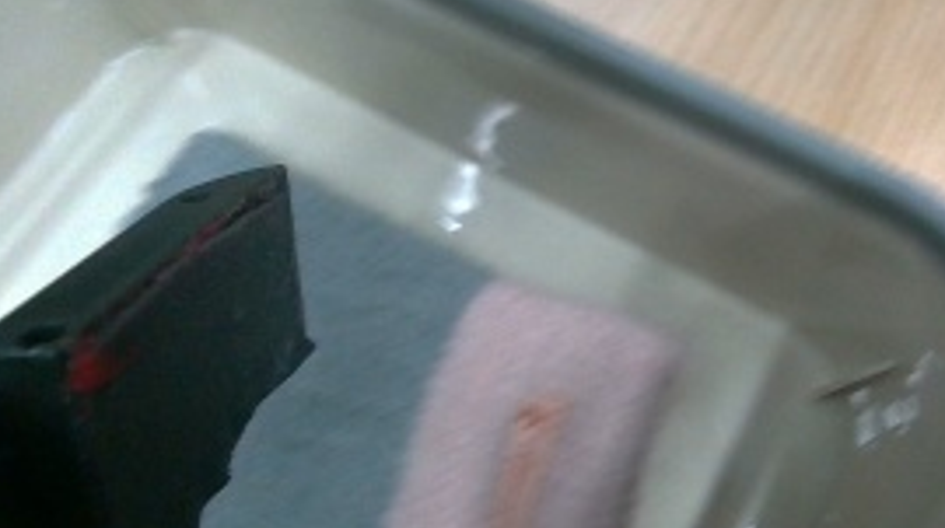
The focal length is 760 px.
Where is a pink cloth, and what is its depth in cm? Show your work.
Pixel: (512, 501)
Opposite edges: (417, 431), (632, 492)
Apparent span = √((632 − 417)² + (492 − 431)²) = 223 px
Physical span ≈ 5.9 cm
Depth = focal length × physical span ÷ apparent span = 760 × 5.9 ÷ 223 = 20.1 cm
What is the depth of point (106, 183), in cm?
23.0
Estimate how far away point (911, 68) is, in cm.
23.9
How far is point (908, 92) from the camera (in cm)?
23.6
